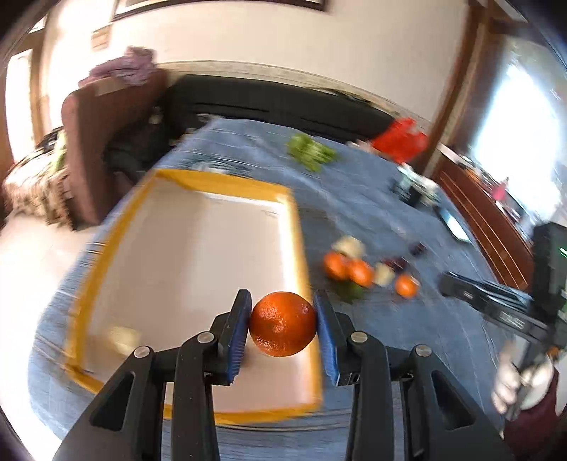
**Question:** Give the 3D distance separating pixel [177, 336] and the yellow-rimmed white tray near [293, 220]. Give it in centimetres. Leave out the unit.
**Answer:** 20.8

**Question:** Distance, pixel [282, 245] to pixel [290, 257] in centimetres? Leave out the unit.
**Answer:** 3.0

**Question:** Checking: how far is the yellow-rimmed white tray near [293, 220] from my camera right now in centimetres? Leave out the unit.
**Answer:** 30.0

